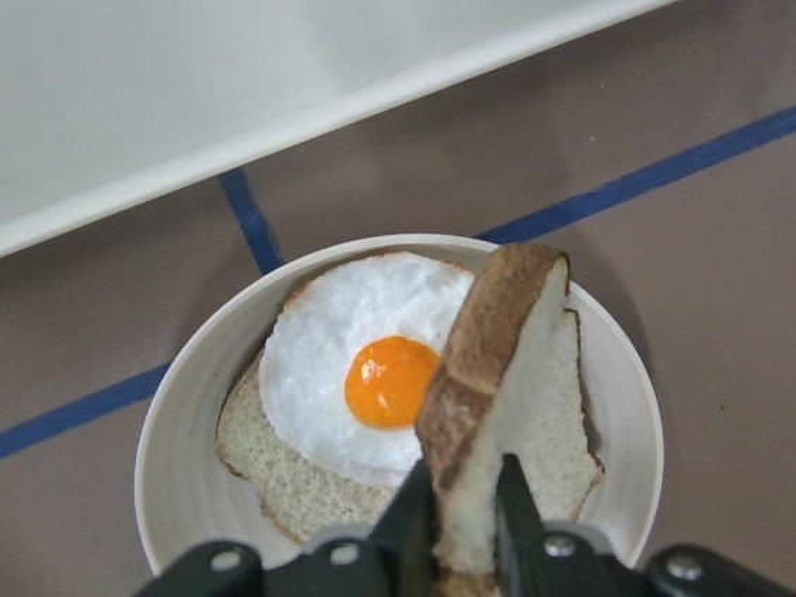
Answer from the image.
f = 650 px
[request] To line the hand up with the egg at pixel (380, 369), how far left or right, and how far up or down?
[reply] 22mm left, 14mm up
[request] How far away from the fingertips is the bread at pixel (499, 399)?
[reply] 33mm
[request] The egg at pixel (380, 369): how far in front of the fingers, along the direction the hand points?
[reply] 67mm
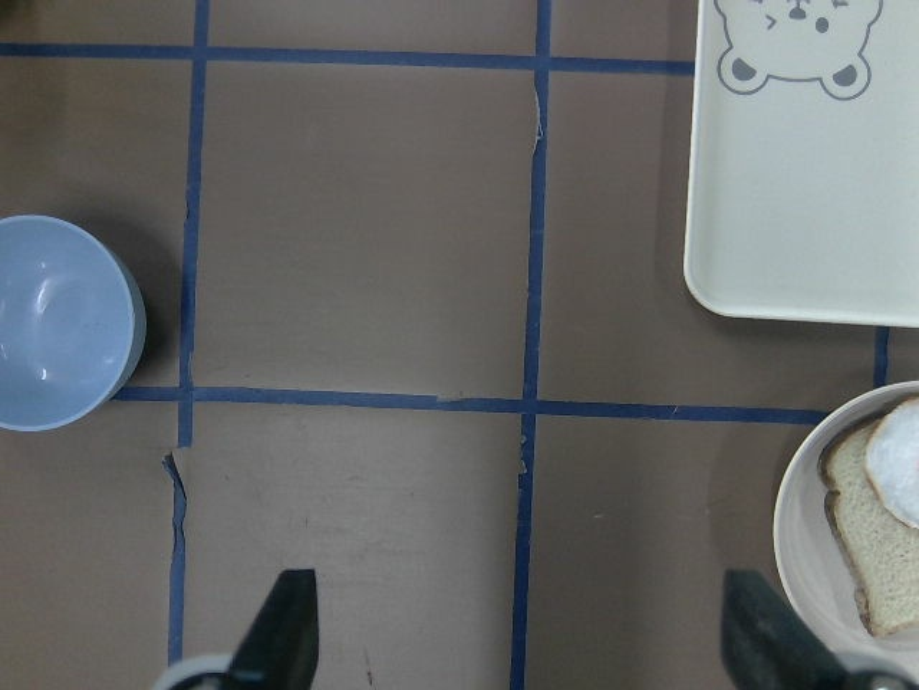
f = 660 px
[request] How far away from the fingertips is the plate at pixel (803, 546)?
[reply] 376mm
